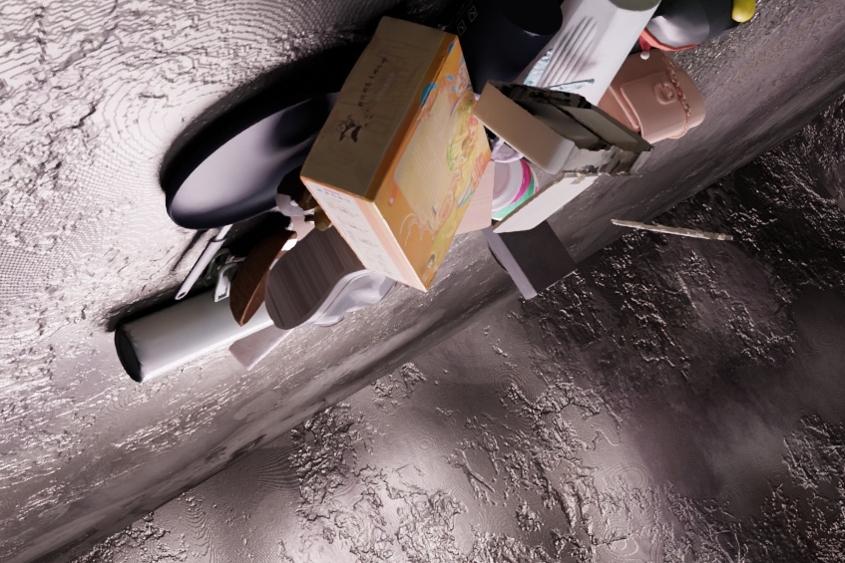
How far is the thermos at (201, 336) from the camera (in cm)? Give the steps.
Edge pixels: (121, 364), (263, 304)
True size across the line of sight: about 17.5 cm
Size in the image = sqrt((263 - 121)^2 + (364 - 304)^2) = 154 px
Focal length: about 920 px
Depth = focal length * true size / size in the image = 920 * 17.5 / 154 = 104.5 cm
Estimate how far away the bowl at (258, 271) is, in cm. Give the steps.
Edge pixels: (289, 229), (238, 324)
True size across the line of sight: about 11.5 cm
Size in the image = sqrt((289 - 238)^2 + (324 - 229)^2) = 108 px
Depth = focal length * true size / size in the image = 920 * 11.5 / 108 = 98.0 cm
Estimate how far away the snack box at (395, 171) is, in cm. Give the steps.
Edge pixels: (457, 37), (353, 251)
True size across the line of sight: about 19.2 cm
Size in the image = sqrt((457 - 353)^2 + (251 - 37)^2) = 238 px
Depth = focal length * true size / size in the image = 920 * 19.2 / 238 = 74.2 cm
